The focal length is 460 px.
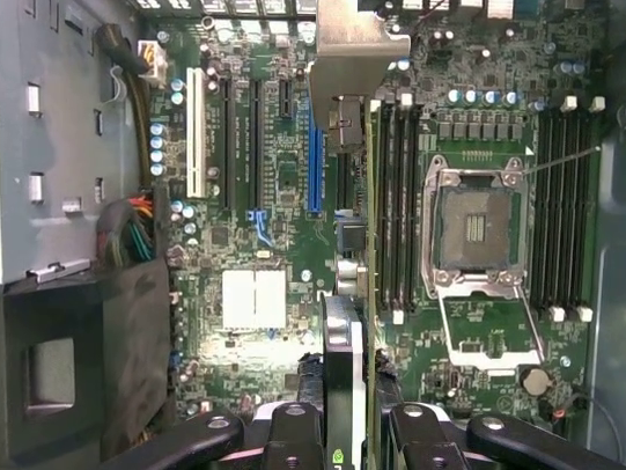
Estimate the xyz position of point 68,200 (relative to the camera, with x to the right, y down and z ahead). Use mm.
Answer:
(-123, -17, 231)

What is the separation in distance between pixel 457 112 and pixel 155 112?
0.211 meters

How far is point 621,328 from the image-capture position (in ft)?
0.983

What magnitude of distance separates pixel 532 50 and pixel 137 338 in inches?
12.66

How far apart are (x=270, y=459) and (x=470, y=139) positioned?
0.940 feet

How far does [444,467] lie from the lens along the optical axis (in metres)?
0.081

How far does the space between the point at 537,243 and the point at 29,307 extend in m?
0.310

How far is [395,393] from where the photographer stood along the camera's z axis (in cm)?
12.9

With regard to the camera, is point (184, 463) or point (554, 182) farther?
point (554, 182)

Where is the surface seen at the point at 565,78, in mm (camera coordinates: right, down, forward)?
(180, -112, 319)

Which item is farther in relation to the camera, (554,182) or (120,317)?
(554,182)

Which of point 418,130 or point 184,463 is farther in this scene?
point 418,130

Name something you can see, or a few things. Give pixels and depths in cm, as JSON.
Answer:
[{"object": "gpu", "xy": [345, 349], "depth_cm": 13.3}]

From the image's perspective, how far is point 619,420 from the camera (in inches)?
11.78

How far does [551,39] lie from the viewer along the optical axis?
31.7 cm

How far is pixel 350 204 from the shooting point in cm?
32.2

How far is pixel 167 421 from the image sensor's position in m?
0.319

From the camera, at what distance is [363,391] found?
13.1cm
